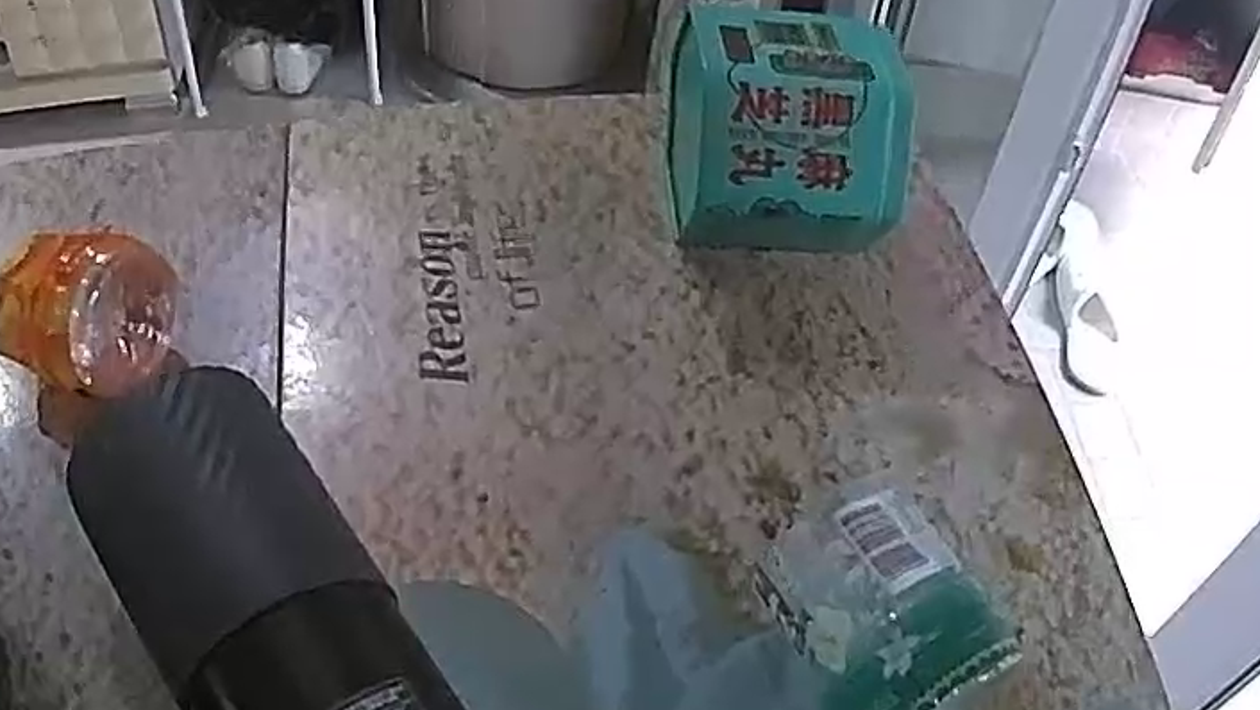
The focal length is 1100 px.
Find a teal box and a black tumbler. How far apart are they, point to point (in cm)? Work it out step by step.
Teal box: pixel (787, 140), depth ≈ 40.8 cm
Black tumbler: pixel (270, 625), depth ≈ 29.8 cm
Offset in the image plane ≈ 25.2 cm
Depth offset = 40.8 − 29.8 = 11.0 cm
Distance = √(offset in the image plane² + depth offset²) = √(25.2² + 11.0²) = 27.5 cm
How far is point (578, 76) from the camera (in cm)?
170.5
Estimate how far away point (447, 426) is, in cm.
42.5
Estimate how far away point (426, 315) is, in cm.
45.7
